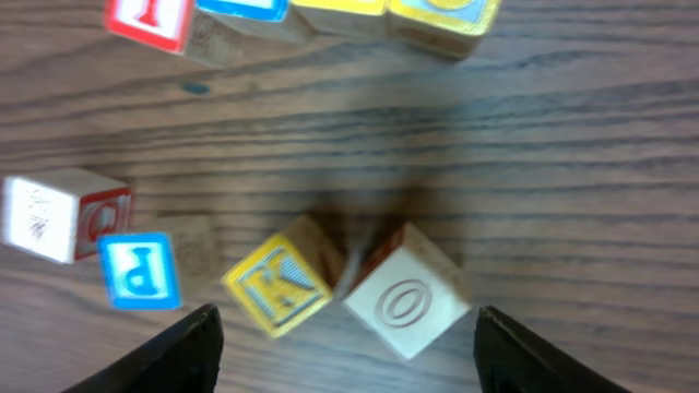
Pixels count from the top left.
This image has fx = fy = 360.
- In this picture, how far from the camera is the spot at column 352, row 215? In cm, please.
= 14.4
- what is distance of the spot at column 280, row 143 to the camera
In cm, please.
= 14.5
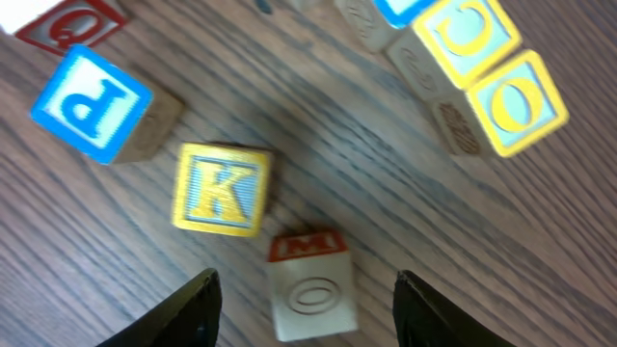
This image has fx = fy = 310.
- In this picture, how far from the camera is the spot at column 40, row 153? In cm, please.
= 13.1
- what is distance of the spot at column 25, row 227 to the camera
In cm, please.
= 13.3
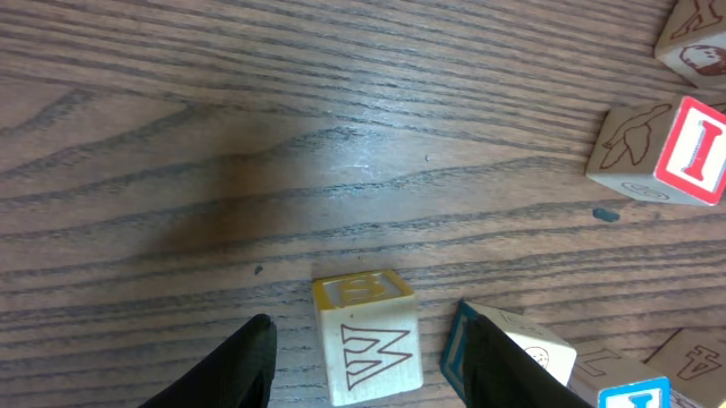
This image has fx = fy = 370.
- In this picture, how far from the camera is the spot at column 508, row 61? In cm, please.
= 14.1
- what is distance of the spot at column 19, row 197 to the camera
In cm, please.
= 11.4
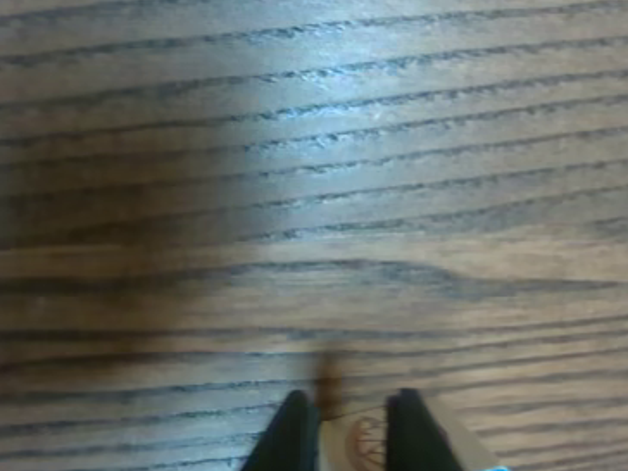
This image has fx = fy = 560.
- In this picture, how far from the camera is the spot at column 150, row 357? In cm, please.
= 11.2
- what is distance of the spot at column 368, row 394 to the camera
In cm, please.
= 12.3
